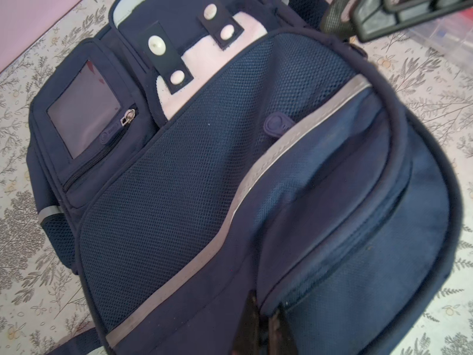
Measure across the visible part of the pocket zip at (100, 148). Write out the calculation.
Actual size ≈ 11.1 cm
Endpoints: (66, 191), (135, 106)
Size in the image = √((135 - 66)² + (191 - 106)²) = 109 px
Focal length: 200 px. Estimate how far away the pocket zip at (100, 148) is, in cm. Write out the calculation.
Depth = focal length × actual size / size in the image = 200 × 11.1 / 109 = 20.4 cm
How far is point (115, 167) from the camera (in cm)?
19.3
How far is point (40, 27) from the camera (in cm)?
32.6
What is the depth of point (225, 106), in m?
0.147
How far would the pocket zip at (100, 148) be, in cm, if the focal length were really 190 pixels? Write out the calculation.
Depth = focal length × actual size / size in the image = 190 × 11.1 / 109 = 19.3 cm
